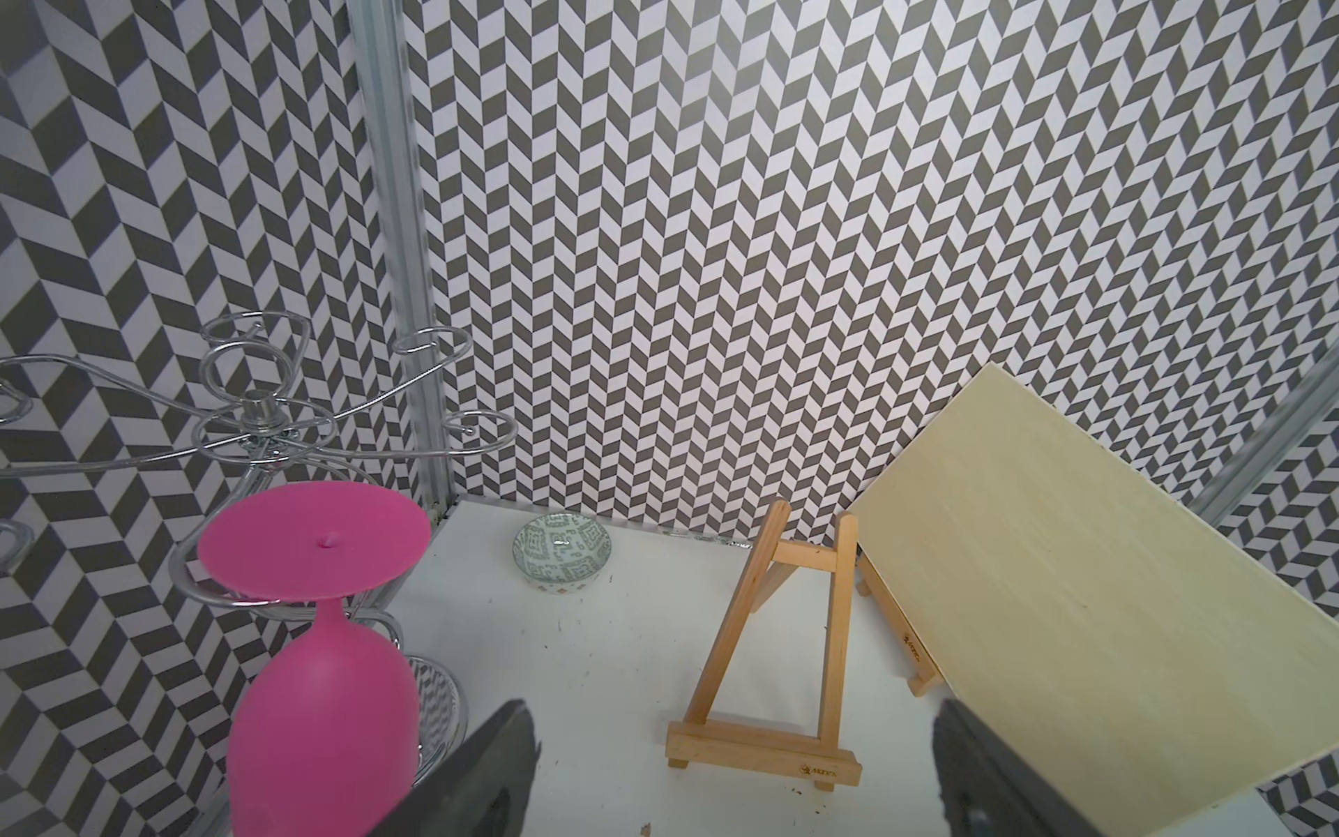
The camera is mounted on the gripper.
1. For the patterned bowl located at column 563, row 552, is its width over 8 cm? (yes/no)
yes
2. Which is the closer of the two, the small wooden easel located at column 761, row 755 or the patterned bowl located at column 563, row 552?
small wooden easel
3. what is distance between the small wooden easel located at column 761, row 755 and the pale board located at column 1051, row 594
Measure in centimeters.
33.3
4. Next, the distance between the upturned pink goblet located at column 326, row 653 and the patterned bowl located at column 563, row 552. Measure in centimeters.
41.3
